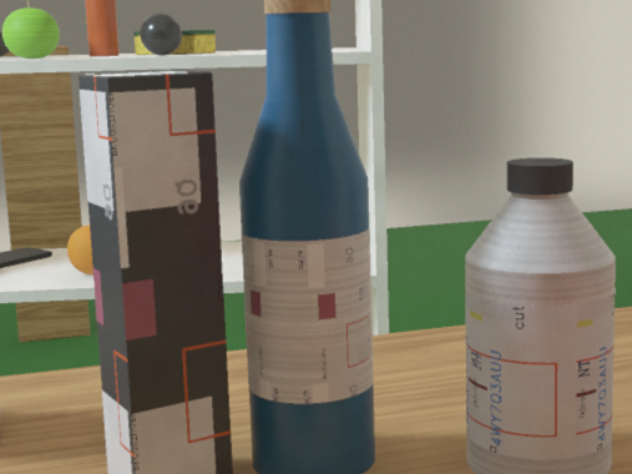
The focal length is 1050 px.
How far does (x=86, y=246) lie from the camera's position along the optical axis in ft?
4.794

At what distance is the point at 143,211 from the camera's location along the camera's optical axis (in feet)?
1.465

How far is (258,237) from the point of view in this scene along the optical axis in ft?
1.545

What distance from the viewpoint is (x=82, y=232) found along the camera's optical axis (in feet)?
4.829

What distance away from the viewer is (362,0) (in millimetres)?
1490

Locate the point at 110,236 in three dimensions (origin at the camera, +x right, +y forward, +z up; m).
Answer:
(-0.087, 0.452, 0.000)

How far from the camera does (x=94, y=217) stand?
46.8cm

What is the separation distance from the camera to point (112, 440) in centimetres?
48.6

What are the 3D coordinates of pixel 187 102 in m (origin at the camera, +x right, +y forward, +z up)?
(-0.055, 0.449, 0.057)

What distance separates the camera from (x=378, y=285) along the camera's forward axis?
56.48 inches

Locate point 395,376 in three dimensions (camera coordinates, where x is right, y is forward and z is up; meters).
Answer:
(0.048, 0.631, -0.084)

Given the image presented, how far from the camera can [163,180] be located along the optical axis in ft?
1.472
